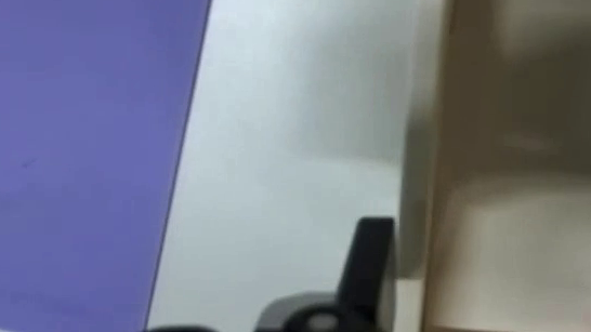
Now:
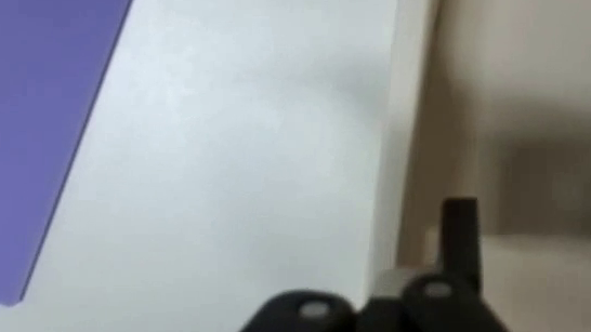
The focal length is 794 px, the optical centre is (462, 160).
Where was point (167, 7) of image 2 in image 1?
[229, 71]
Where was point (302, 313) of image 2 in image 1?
on the gripper
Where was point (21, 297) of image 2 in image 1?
out of view
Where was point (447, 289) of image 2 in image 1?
on the gripper
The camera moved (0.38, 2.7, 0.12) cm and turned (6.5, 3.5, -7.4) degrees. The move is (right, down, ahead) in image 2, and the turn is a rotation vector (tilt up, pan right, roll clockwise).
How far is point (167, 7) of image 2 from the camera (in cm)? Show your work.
Match in image 1: (229, 71)
Lens distortion: small
With the camera's turn undone = (229, 71) rotated by (-6.5, -3.5, 7.4) degrees = (185, 128)
Shift in y = 128 - 7 = 121 px
Pixels from centre = 128 - 160 = -32 px
Depth = (focal length · move down - pixels from centre · move ahead) / shift = (794 · 2.7 - (-32) · 0.12) / 121 = (2143.8 - (-3.84)) / 121 = 2147.64 / 121 = 17.7 cm
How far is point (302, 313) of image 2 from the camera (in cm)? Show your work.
Match in image 1: it moves with the camera, so can't triangulate
Depth ≈ 11.4 cm
